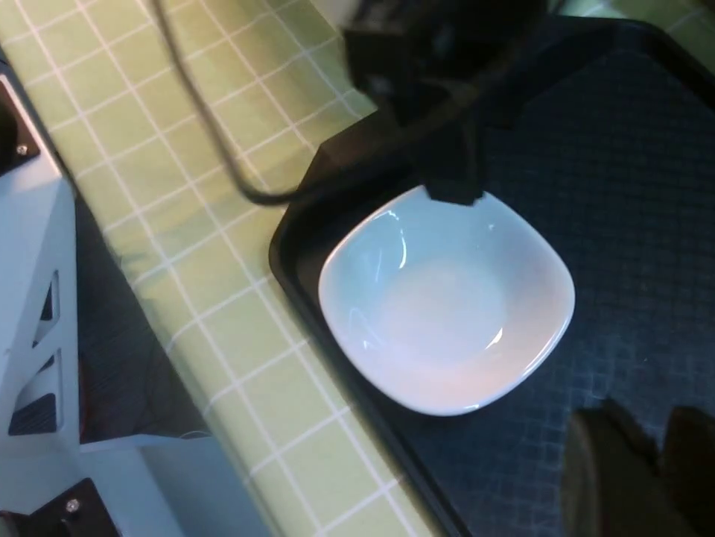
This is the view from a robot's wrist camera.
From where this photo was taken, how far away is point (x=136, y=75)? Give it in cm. 47.0 centimeters
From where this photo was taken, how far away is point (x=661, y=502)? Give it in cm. 8.8 centimeters
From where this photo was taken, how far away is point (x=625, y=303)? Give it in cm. 37.2 centimeters
